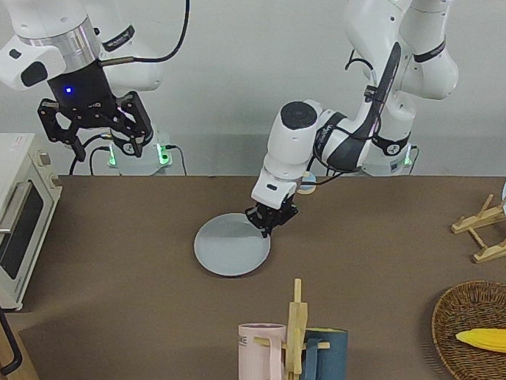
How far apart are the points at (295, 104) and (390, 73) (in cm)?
19.0
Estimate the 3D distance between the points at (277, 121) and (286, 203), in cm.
19.9
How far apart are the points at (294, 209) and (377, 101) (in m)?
0.31
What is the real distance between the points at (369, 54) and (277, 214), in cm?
38.3
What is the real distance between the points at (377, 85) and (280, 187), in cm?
26.7
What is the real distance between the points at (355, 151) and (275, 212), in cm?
24.5
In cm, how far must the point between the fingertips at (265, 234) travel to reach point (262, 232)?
2.4
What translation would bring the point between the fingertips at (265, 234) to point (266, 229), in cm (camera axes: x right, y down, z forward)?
0.4, -1.1, -3.5
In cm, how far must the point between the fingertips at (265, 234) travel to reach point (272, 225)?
5.1
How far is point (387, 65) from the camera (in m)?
0.85
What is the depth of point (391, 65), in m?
0.84
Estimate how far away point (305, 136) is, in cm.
83.5
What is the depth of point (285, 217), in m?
1.07
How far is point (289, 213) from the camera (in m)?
1.06
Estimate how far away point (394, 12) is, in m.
0.82
